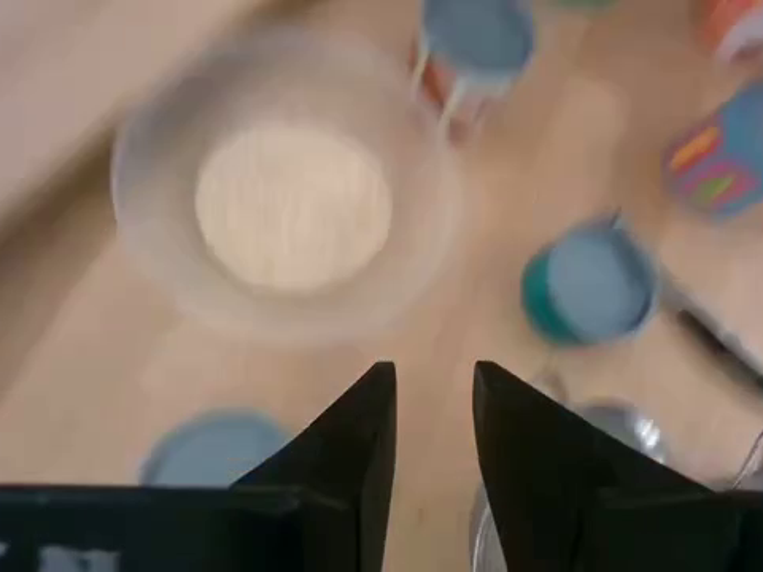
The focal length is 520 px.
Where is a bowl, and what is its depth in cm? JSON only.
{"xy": [293, 77], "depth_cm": 27.0}
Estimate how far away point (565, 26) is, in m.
0.32
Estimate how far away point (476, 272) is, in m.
0.28
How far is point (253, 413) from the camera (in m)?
0.24
